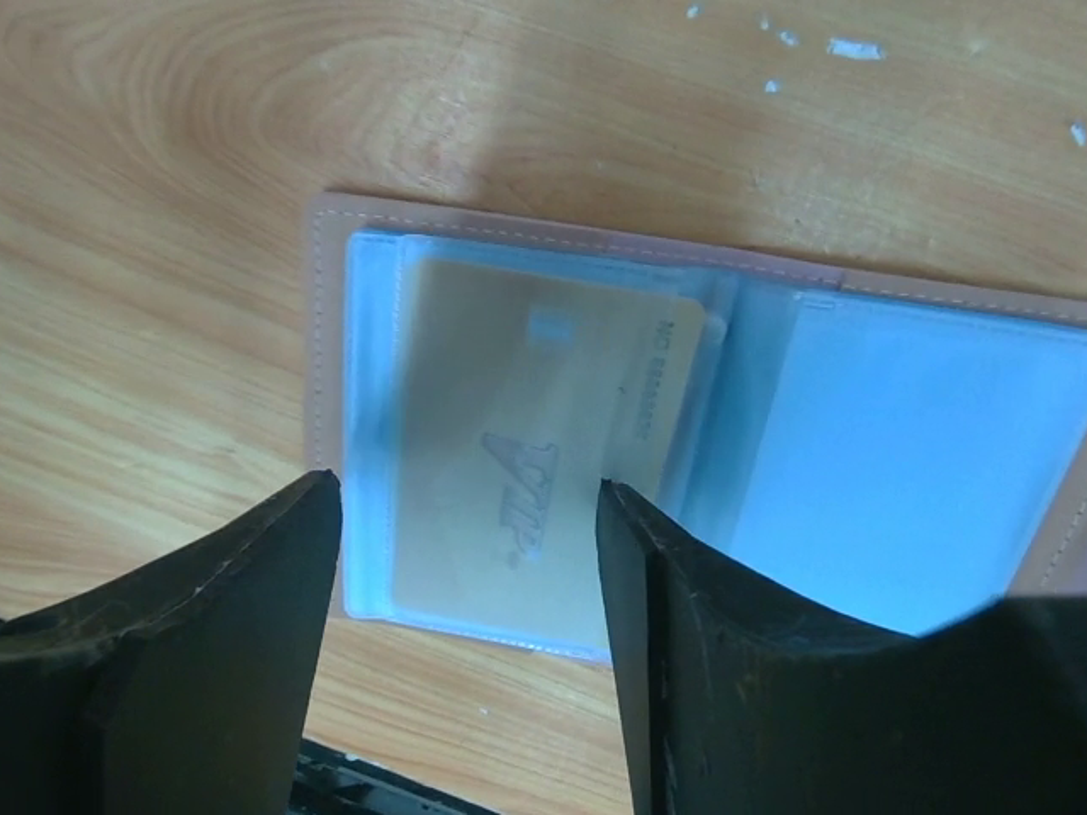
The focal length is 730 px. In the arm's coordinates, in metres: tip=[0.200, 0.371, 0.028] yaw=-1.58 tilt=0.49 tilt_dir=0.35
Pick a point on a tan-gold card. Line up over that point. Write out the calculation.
Tan-gold card: at (544, 357)
Where the gripper would land: (472, 474)
Error right in the image ≈ 0.016 m
Error up in the image ≈ 0.027 m
Image right, in the arm's axes = (cos(yaw), sin(yaw)) = (cos(-1.58), sin(-1.58)) = (-0.009, -1.000)
Image up, in the arm's axes = (-sin(yaw), cos(yaw)) = (1.000, -0.009)
Move = error right × image right + error up × image up = 0.016 × (-0.009, -1.000) + 0.027 × (1.000, -0.009) = (0.027, -0.016) m
New position = tip + move = (0.200, 0.371) + (0.027, -0.016) = (0.227, 0.355) m
Length of the move = √(0.027² + (-0.016)²) = 0.031 m
Lined up before moving (within 0.02 m)? 0.031 ≥ 0.02, so no
